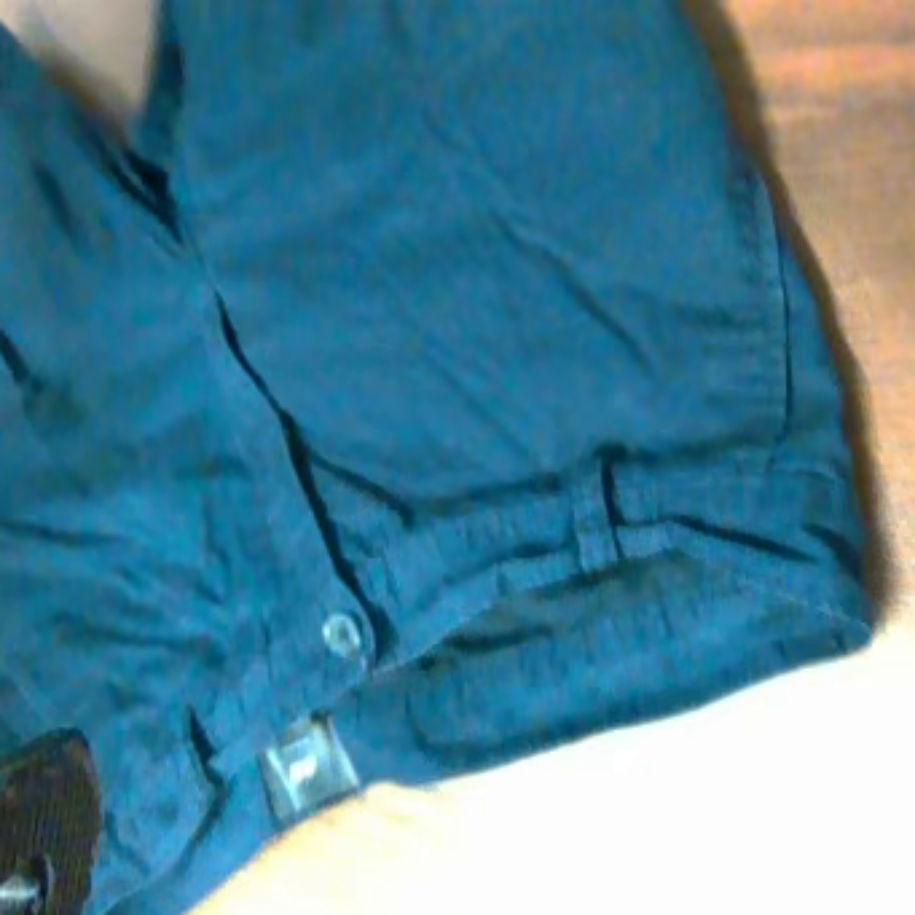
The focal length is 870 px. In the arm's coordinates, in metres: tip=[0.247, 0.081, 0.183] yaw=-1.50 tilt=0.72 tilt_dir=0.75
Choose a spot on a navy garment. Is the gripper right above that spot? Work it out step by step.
Navy garment: pixel (288, 417)
Spot straight below the gripper: (827, 660)
Offset right in the image ≈ -0.207 m
Offset up in the image ≈ 0.088 m
Image right, in the arm's axes = (cos(yaw), sin(yaw)) = (cos(-1.50), sin(-1.50)) = (0.071, -0.997)
Image up, in the arm's axes = (-sin(yaw), cos(yaw)) = (0.997, 0.071)
Move = offset right × image right + offset up × image up = -0.207 × (0.071, -0.997) + 0.088 × (0.997, 0.071) = (0.073, 0.213) m
Target = tip + move = (0.247, 0.081) + (0.073, 0.213) = (0.320, 0.294) m
Length of the move = √(0.073² + 0.213²) = 0.225 m
Lined up (within 0.02 m)? 0.225 ≥ 0.02, so no
